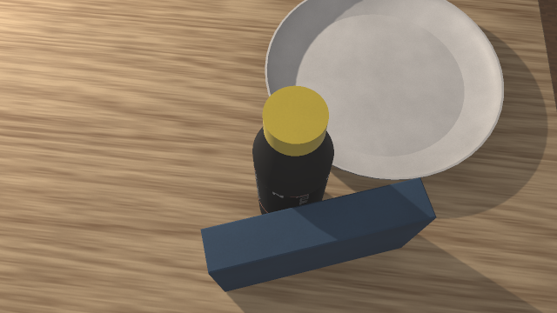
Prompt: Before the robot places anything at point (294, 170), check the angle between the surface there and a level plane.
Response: 71 degrees

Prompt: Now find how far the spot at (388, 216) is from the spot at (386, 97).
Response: 13.9 centimeters

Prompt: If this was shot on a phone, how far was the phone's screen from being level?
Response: 24 degrees

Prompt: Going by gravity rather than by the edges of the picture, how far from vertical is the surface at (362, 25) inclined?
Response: 90 degrees

